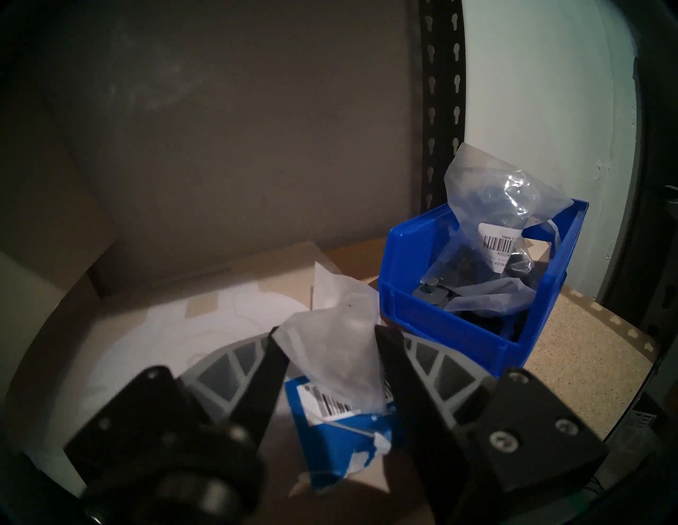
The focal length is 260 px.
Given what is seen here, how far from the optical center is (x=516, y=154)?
1.345ft

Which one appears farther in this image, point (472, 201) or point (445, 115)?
point (445, 115)

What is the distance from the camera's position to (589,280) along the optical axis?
0.701 metres

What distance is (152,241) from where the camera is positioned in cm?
26.9

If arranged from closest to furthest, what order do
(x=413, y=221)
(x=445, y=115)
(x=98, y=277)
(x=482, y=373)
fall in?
(x=482, y=373) < (x=413, y=221) < (x=98, y=277) < (x=445, y=115)

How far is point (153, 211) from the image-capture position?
0.258 m

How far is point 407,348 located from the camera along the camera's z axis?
0.096 m

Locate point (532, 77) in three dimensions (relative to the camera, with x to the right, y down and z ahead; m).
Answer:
(0.334, -0.315, 0.357)

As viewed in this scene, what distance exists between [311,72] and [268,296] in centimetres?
24.3

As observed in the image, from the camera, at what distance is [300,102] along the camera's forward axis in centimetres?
26.7

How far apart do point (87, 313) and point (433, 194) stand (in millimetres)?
413

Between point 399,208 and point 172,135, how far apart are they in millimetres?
294

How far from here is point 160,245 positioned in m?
0.274

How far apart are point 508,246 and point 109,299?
30.8 cm

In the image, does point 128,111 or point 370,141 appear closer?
point 128,111

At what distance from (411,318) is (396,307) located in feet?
0.044

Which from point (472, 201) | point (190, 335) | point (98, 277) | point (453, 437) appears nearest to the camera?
point (453, 437)

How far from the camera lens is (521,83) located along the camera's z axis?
355mm

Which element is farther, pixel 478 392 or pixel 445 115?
pixel 445 115

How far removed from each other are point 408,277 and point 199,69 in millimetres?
278

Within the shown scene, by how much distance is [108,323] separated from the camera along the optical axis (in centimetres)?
15.9

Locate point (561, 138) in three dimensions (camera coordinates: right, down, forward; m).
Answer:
(0.459, -0.251, 0.438)

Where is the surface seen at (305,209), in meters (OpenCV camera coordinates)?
(-0.040, -0.064, 0.321)
